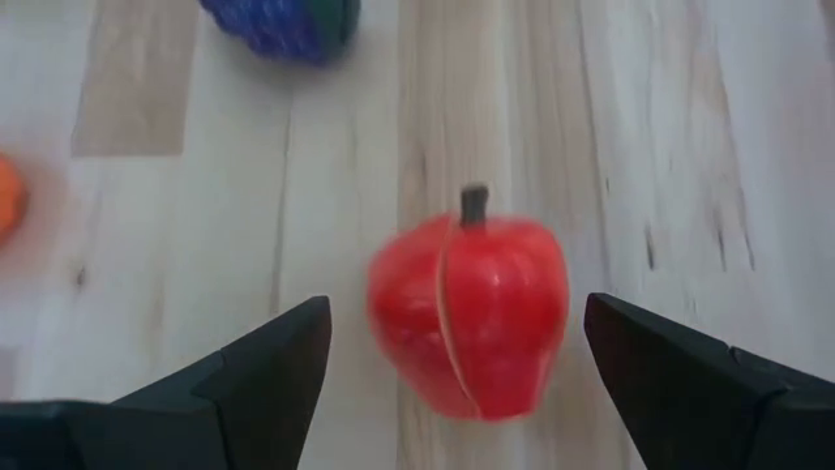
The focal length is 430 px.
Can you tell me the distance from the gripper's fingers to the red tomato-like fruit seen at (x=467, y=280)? Around 0.4 in.
